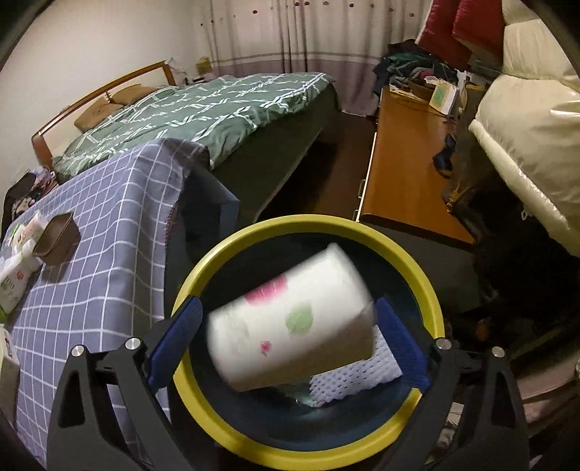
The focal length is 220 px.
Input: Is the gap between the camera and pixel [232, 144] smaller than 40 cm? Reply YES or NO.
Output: NO
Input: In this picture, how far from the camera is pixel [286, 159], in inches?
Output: 42.7 in, roughly.
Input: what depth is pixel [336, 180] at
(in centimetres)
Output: Maybe 150.6 cm.
